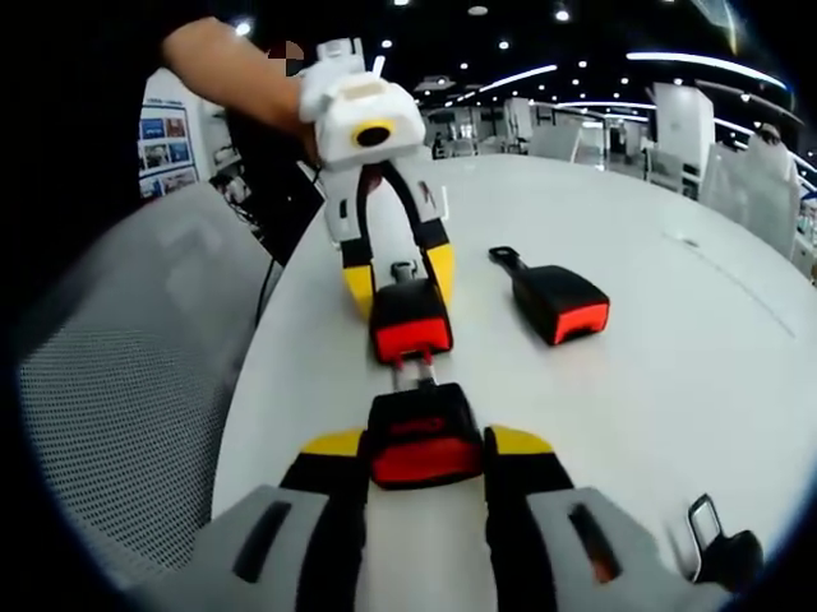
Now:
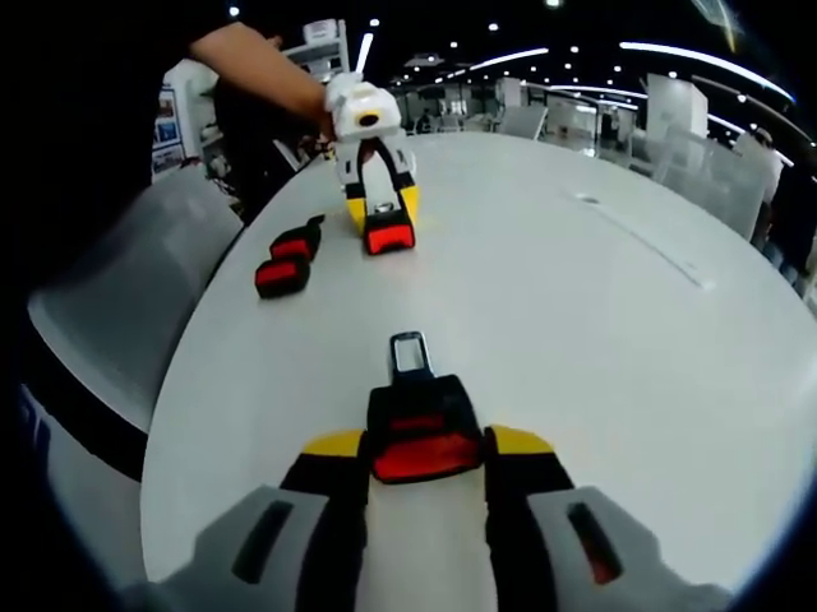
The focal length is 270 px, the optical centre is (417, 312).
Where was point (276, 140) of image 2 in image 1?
[300, 162]
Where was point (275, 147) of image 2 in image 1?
[299, 169]
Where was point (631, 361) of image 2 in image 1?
out of view
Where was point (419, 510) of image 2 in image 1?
moved
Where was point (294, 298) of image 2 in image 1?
hidden
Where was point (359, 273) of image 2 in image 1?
[551, 376]
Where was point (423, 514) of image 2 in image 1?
moved
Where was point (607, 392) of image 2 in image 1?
out of view
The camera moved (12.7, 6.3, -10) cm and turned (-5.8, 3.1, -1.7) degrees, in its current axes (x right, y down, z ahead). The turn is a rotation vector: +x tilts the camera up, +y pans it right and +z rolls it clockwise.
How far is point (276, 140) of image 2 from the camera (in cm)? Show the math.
In image 1: (300, 162)
Lens distortion: too large to triangulate
Estimated depth ≈ 93.3 cm
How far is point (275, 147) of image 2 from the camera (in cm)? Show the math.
In image 1: (299, 169)
Lens distortion: too large to triangulate
Estimated depth ≈ 92.4 cm
